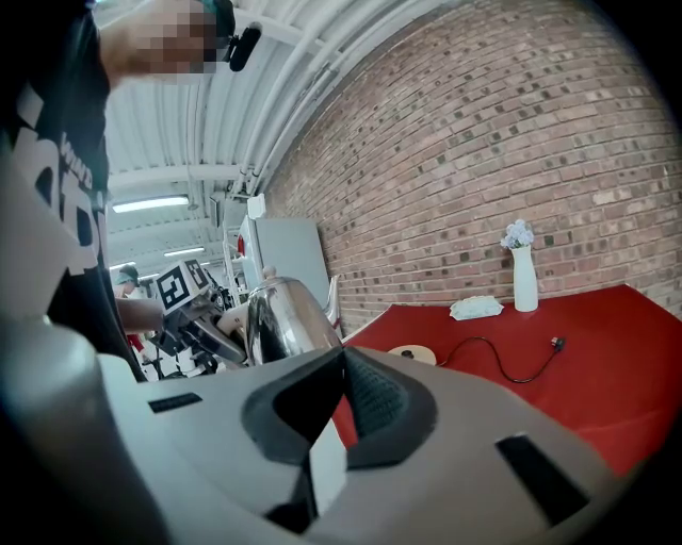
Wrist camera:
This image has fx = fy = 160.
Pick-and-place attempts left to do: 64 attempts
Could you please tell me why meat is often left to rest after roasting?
Resting lets the juices settle back through the meat, so less is lost when it is carved.
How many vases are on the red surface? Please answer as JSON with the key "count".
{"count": 1}
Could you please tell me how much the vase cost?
I'm sorry, but I can't tell the vase's price from a photo.
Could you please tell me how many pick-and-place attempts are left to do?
There are 64 attempts left to do.
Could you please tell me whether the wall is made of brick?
Yes, the wall is made of brick.
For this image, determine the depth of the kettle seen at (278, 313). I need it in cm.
20.9 cm
